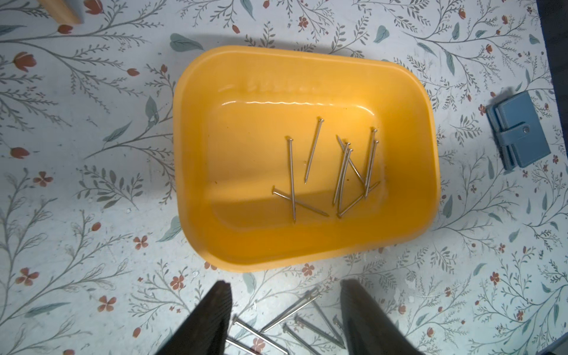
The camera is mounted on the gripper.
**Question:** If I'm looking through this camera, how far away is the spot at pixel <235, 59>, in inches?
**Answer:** 6.3 inches

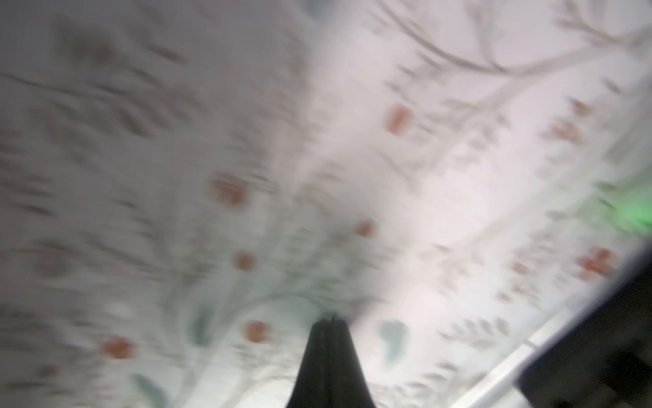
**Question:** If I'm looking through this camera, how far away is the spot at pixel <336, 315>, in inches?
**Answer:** 3.6 inches

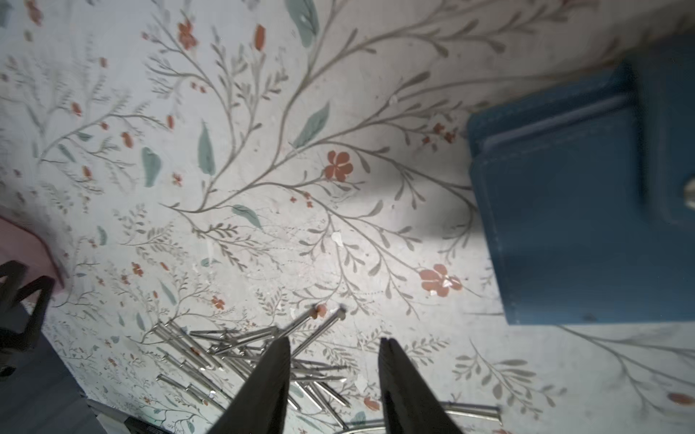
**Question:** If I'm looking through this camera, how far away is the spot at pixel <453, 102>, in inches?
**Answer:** 3.9 inches

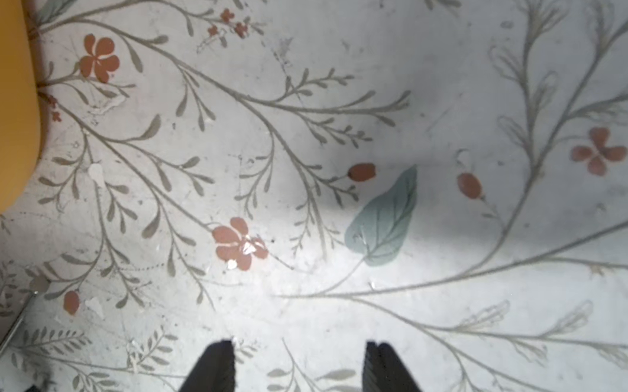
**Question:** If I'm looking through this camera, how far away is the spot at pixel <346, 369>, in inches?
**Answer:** 5.9 inches

